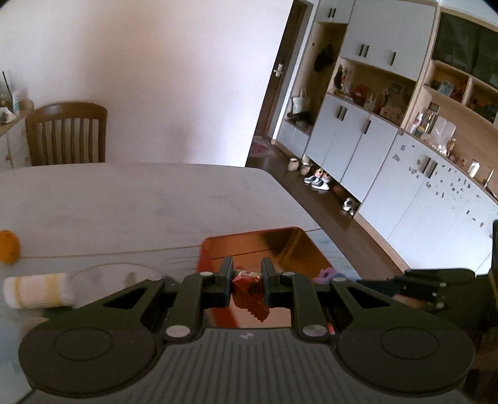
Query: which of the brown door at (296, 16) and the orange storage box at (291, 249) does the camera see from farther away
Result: brown door
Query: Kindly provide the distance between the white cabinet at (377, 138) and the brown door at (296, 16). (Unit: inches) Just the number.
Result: 77.7
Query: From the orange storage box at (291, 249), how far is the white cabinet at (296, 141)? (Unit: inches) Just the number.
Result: 102.5
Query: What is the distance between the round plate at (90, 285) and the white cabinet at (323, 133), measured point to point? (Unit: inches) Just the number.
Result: 99.2
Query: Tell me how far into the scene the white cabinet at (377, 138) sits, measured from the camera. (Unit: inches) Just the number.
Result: 69.9
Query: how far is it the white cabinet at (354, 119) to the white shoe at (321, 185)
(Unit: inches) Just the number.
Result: 31.0
